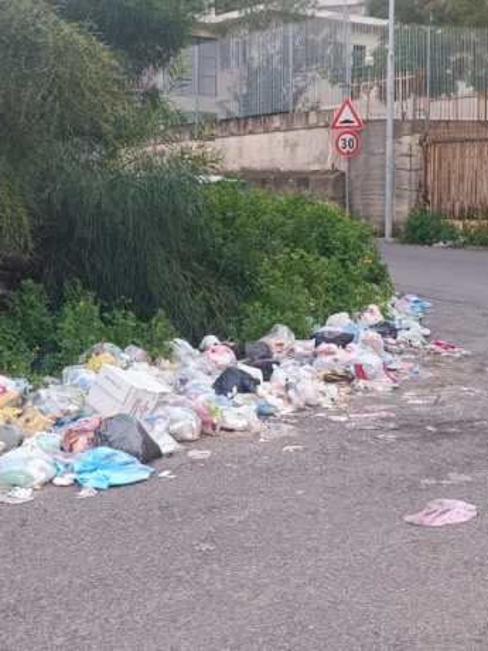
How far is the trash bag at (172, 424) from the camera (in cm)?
750.8
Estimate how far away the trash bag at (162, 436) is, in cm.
729.7
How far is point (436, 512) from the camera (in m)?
5.656
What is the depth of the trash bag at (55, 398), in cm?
789.1
